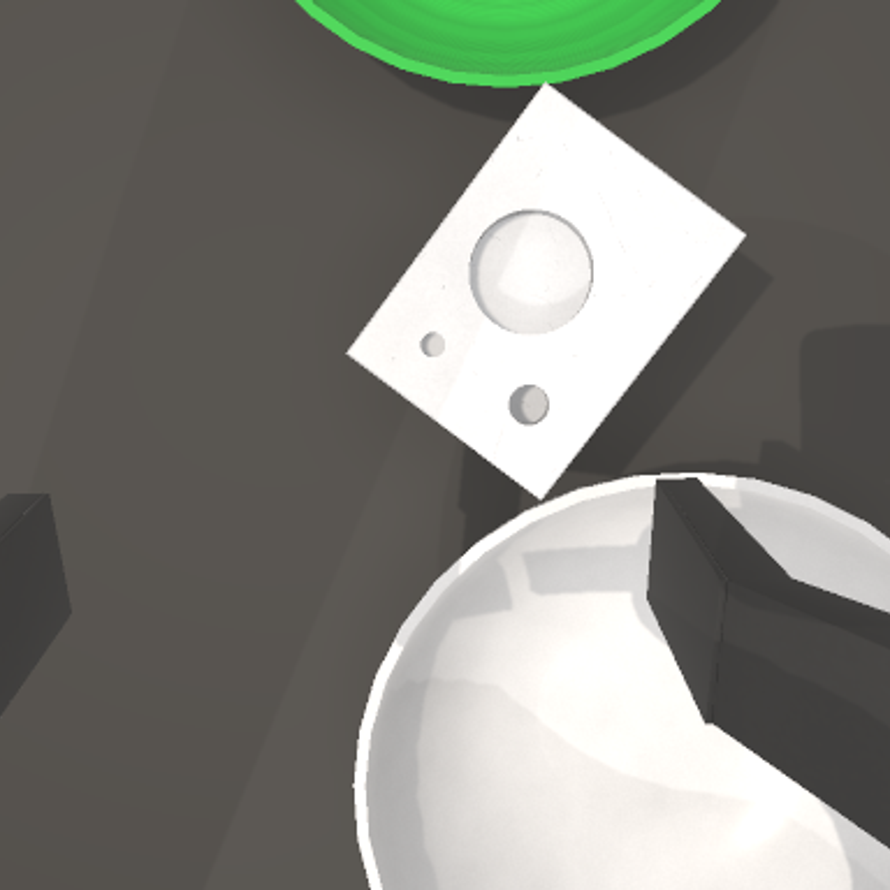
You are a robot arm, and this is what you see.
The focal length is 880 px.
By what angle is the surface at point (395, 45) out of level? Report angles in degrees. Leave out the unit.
55
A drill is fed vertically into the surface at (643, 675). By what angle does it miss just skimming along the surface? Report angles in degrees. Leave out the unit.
90
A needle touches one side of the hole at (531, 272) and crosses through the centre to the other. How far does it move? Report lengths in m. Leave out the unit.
0.028
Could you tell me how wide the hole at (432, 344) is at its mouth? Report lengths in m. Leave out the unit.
0.006
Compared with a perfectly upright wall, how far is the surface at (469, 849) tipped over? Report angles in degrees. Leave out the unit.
44
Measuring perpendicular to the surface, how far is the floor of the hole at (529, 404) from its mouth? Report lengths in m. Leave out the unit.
0.009
